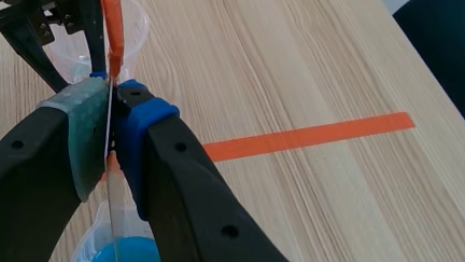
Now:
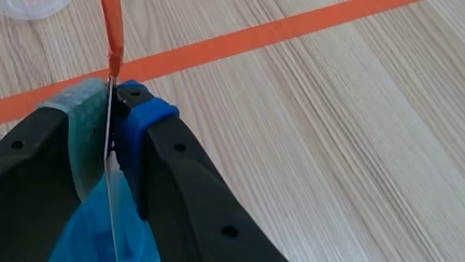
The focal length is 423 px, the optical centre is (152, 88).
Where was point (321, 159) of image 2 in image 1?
[307, 253]
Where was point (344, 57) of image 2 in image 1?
[337, 170]
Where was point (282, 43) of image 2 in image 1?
[288, 151]
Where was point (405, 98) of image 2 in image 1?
[381, 212]
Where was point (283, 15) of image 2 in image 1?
[292, 127]
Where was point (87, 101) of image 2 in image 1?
on the gripper
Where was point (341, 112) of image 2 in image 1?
[328, 217]
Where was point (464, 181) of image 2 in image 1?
out of view
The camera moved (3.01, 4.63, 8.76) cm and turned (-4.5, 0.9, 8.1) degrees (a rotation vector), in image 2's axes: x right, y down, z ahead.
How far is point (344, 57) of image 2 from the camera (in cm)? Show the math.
Same point in image 1: (337, 170)
Lens distortion: small
Corrected for the turn = (337, 170) rotated by (4.5, -0.9, -8.1) degrees = (335, 110)
Disparity in y = 110 - 57 = 53 px
Pixels from centre = 110 - 88 = 22 px
Depth = (focal length · move down - pixels from centre · move ahead) / disparity = (423 · 4.63 - 22 · 8.76) / 53 = (1958.49 - 192.72) / 53 = 1765.77 / 53 = 33.3 cm
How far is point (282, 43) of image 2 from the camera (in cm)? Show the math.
Same point in image 1: (288, 151)
Lens distortion: small
Corrected for the turn = (288, 151) rotated by (4.5, -0.9, -8.1) degrees = (285, 98)
Disparity in y = 98 - 43 = 55 px
Pixels from centre = 98 - 88 = 10 px
Depth = (focal length · move down - pixels from centre · move ahead) / disparity = (423 · 4.63 - 10 · 8.76) / 55 = (1958.49 - 87.6) / 55 = 1870.89 / 55 = 34.0 cm
